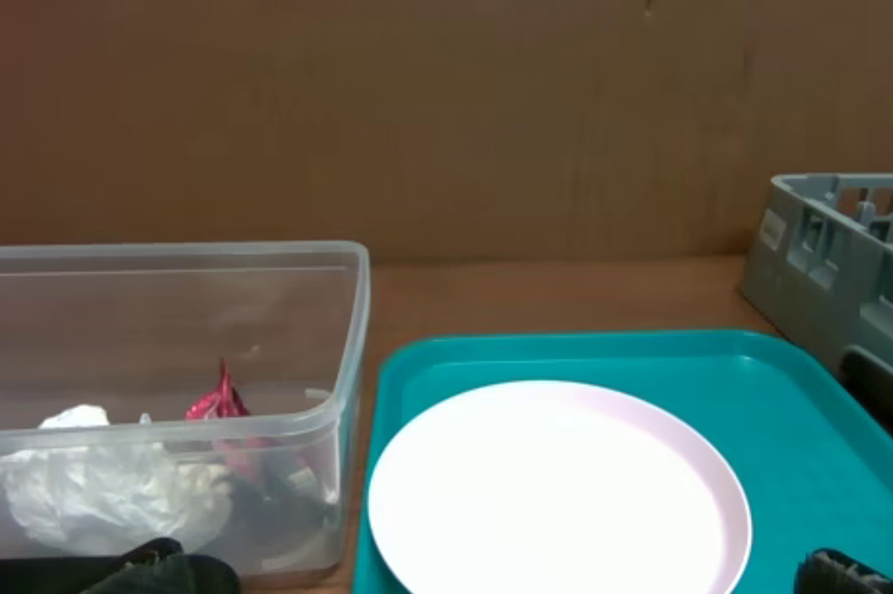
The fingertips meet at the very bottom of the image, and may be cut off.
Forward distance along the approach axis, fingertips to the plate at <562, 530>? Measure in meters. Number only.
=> 0.170
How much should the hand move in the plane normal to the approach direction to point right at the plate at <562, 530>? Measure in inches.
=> right by 1.3, down by 5.7
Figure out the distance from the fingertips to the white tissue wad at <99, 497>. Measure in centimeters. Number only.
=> 21.6
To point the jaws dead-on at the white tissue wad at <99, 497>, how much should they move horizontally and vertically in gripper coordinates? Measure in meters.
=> left by 0.154, down by 0.087
